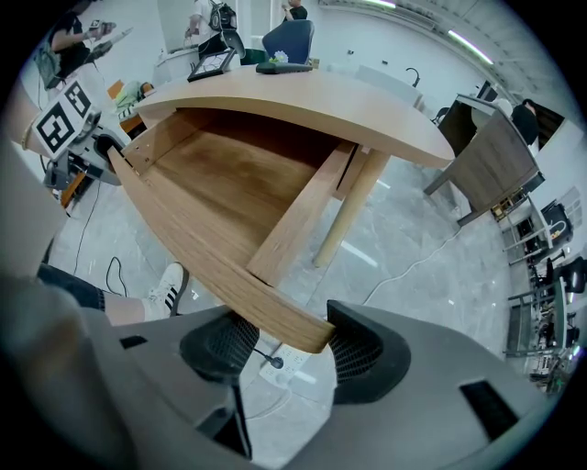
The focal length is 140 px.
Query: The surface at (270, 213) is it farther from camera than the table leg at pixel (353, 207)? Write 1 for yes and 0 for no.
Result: 0
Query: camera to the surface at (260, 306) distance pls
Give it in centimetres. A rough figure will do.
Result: 6
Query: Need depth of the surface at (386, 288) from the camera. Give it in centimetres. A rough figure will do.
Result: 47
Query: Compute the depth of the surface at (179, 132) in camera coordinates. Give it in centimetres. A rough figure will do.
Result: 20
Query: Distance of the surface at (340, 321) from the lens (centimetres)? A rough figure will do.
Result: 7
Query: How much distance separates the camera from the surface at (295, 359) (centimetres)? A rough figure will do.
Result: 33
